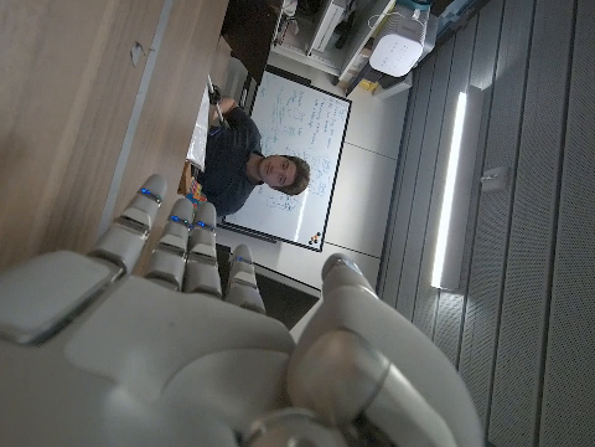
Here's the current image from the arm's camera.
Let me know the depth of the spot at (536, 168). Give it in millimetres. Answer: About 1565 millimetres.
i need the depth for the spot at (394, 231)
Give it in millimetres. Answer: Around 2461 millimetres.
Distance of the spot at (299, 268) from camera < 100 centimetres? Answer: no
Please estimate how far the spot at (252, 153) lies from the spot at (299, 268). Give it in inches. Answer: Best guess: 44.9 inches.
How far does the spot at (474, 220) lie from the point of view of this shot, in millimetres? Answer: It's roughly 1804 millimetres from the lens.
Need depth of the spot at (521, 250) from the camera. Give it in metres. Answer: The depth is 1.515 metres.
